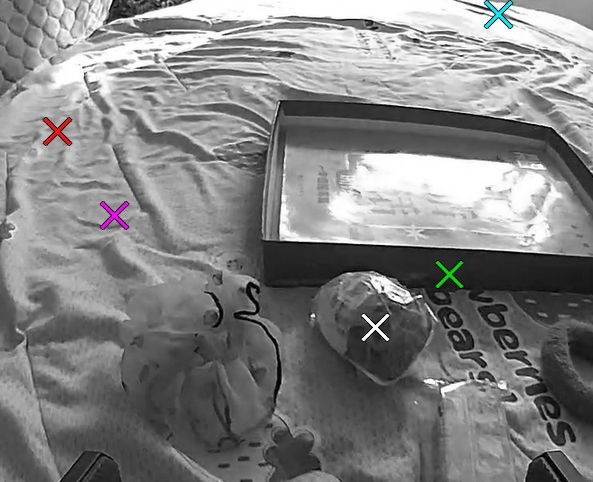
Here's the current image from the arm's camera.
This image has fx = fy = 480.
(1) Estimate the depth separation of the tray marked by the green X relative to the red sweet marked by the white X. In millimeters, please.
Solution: 72 millimeters
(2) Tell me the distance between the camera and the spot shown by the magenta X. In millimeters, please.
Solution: 377 millimeters
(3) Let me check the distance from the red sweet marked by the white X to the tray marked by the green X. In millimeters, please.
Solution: 99 millimeters
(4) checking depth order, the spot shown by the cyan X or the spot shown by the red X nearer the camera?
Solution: the spot shown by the red X
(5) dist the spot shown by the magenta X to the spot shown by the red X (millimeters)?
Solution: 205 millimeters
